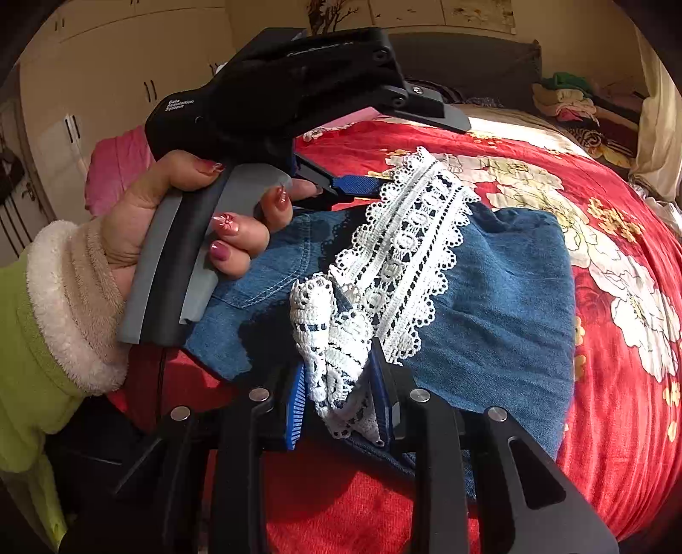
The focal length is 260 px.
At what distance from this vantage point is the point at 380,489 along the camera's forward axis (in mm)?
95

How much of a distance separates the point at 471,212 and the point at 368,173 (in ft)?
0.67

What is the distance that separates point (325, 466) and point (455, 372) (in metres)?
0.08

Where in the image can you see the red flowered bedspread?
(618, 384)

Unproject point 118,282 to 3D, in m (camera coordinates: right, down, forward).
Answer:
(-0.115, 0.001, 0.101)

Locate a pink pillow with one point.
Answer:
(119, 166)

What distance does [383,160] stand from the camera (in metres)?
0.38

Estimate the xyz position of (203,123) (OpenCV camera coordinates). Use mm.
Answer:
(-61, -71, 91)

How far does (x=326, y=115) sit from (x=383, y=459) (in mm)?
160

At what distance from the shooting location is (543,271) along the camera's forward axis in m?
0.14

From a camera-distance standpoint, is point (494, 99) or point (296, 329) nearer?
point (296, 329)

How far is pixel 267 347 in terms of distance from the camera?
15.1 cm

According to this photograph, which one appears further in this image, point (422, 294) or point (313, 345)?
point (422, 294)

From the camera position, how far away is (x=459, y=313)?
13.1 centimetres

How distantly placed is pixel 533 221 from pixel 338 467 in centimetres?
21.9

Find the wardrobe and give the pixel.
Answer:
(107, 64)

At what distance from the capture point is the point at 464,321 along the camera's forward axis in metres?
0.13

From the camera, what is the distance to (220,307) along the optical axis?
16.8 cm

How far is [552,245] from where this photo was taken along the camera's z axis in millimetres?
147

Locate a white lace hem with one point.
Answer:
(405, 256)

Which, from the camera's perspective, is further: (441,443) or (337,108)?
(337,108)
